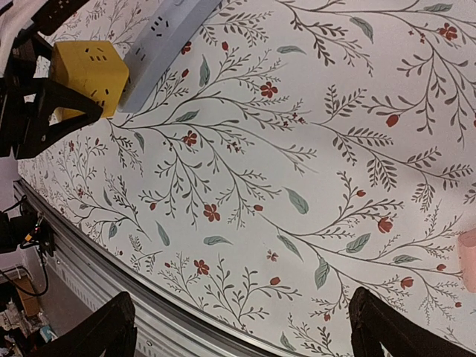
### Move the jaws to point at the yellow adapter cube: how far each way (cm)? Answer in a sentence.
Go 12.2 cm left and 9.7 cm up.

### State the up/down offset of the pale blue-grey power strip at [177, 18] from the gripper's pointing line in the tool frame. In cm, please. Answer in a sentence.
Offset is 13.7 cm up.

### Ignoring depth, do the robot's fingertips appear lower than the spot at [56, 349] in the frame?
No.

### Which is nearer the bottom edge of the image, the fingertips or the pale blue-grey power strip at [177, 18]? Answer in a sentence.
The fingertips are closer to the bottom edge than the pale blue-grey power strip at [177, 18].

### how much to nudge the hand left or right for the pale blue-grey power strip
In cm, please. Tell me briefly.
From here, 5.8 cm left.

